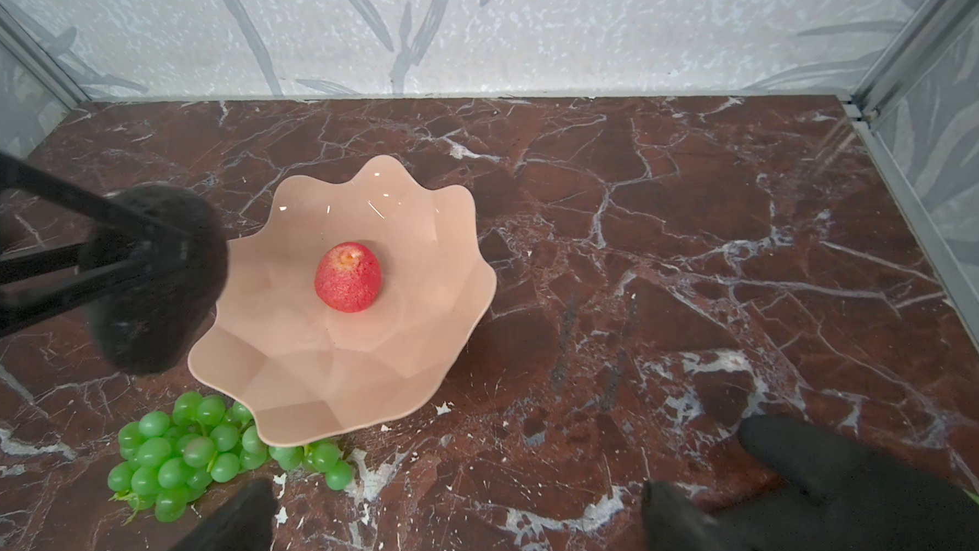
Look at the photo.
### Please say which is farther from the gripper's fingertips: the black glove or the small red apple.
the black glove

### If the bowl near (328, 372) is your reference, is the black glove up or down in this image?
down

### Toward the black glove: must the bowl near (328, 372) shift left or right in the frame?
right

